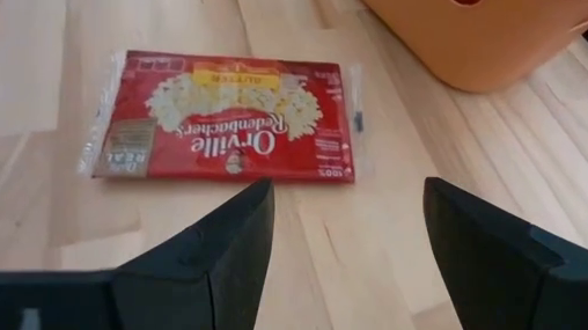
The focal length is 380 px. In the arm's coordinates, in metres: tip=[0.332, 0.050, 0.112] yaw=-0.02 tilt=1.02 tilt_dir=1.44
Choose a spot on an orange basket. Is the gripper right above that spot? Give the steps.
Orange basket: pixel (480, 43)
Going straight down, the gripper lands at: (294, 295)
Gap right in the image ≈ 0.127 m
Gap up in the image ≈ 0.171 m
Image right, in the arm's axes = (cos(yaw), sin(yaw)) = (cos(-0.02), sin(-0.02)) = (1.000, -0.020)
Image up, in the arm's axes = (-sin(yaw), cos(yaw)) = (0.020, 1.000)
Move = gap right * image right + gap up * image up = 0.127 * (1.000, -0.020) + 0.171 * (0.020, 1.000) = (0.130, 0.168) m
Target = tip + move = (0.332, 0.050) + (0.130, 0.168) = (0.462, 0.218) m
Length of the move = sqrt(0.130^2 + 0.168^2) = 0.212 m
Lined up (within 0.02 m)? 0.212 >= 0.02, so no
